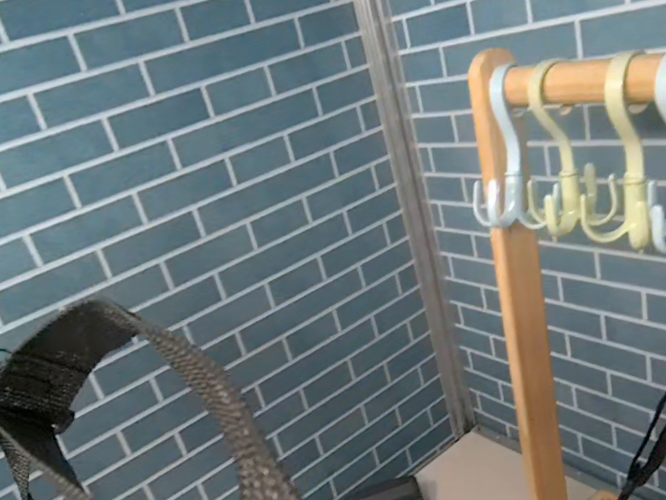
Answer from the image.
Tell me the distance from the viewpoint to the point at (171, 226). Use m.
Answer:
0.809
Looking at this photo, is the point at (485, 32) or the point at (284, 376) farther from where the picture was taken?
Answer:
point at (284, 376)
Of the two, the point at (656, 322) and the point at (594, 397), which is closest to the camera?
Answer:
point at (656, 322)
Depth to the point at (442, 92), please. Use m.
Answer:
0.876
What's the distance from my viewpoint to the point at (237, 237)? Use m.
Answer:
0.857
